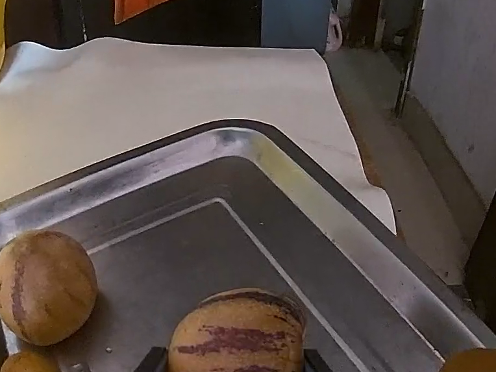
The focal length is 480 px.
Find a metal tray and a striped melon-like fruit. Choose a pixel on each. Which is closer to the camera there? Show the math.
Metal tray: at (333, 210), depth ~ 24.0 cm
Striped melon-like fruit: at (237, 363), depth ~ 13.4 cm
Depths: 13.4 < 24.0
Closer: striped melon-like fruit
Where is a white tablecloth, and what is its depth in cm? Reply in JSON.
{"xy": [132, 86], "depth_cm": 38.4}
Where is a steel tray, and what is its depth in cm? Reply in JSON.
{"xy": [294, 210], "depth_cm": 25.6}
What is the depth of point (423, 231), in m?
1.177
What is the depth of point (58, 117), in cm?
34.7
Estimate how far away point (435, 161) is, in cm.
132.9
